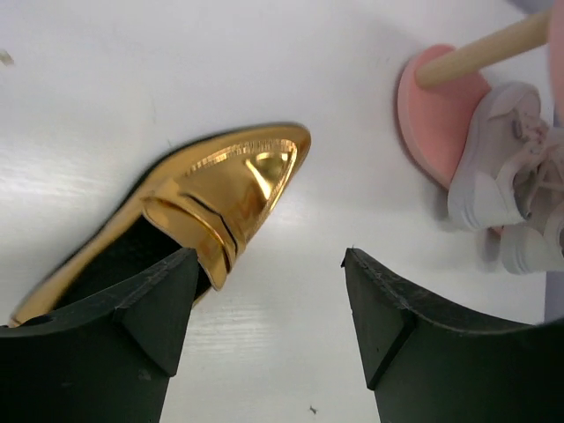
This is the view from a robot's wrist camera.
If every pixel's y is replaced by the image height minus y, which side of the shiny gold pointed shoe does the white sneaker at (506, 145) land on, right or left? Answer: right
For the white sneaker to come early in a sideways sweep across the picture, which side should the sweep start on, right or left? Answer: right
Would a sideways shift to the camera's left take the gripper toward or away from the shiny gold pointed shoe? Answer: toward
